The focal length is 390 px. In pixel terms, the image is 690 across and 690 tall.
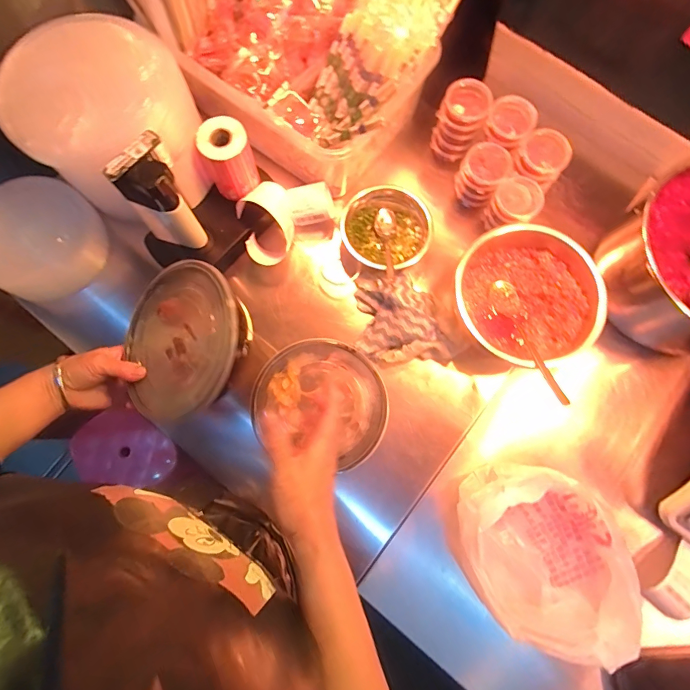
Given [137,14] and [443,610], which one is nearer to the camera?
[137,14]

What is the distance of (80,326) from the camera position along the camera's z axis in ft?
2.239

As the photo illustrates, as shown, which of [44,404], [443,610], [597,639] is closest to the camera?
[44,404]

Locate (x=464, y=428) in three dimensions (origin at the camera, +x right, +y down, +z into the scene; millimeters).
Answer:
(172, 120, 566)

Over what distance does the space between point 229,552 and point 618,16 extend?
3.279 feet

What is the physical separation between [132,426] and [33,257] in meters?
0.614

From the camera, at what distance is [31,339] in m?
0.775

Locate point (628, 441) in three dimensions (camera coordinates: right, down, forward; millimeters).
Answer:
(413, 140, 572)

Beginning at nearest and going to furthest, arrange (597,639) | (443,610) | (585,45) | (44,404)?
1. (44,404)
2. (597,639)
3. (585,45)
4. (443,610)

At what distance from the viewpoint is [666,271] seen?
0.497 m

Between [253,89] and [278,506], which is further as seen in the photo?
[253,89]

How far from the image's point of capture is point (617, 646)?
1.498ft

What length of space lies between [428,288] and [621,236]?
295 mm

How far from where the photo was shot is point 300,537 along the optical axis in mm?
315

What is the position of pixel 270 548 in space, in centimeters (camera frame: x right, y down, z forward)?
(-7.6, 20.6, 39.8)

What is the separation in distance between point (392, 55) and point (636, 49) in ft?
1.853

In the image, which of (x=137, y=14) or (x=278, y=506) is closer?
(x=278, y=506)

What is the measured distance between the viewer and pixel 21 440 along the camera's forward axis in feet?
1.311

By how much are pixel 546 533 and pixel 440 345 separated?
294 mm

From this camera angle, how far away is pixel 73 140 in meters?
0.468

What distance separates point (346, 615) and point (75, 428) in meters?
1.021

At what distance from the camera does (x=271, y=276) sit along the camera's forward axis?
0.619 meters

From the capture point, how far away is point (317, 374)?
509mm
